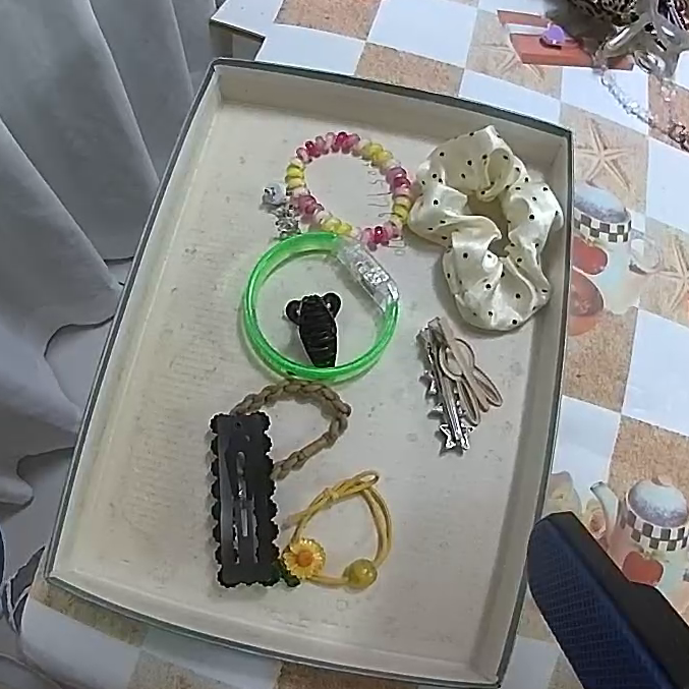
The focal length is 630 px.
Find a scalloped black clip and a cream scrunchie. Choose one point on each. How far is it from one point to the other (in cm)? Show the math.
Scalloped black clip: pixel (240, 448), depth ≈ 29.2 cm
Cream scrunchie: pixel (500, 292), depth ≈ 30.7 cm
Offset across the image ≈ 15.2 cm
Depth offset = 30.7 - 29.2 = 1.5 cm
Total distance = √(offset across the image² + depth offset²) = √(15.2² + 1.5²) = 15.3 cm
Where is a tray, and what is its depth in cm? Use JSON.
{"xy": [438, 618], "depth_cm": 27.3}
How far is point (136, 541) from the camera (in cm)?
29.5
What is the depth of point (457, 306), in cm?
31.0
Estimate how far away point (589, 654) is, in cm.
8.2
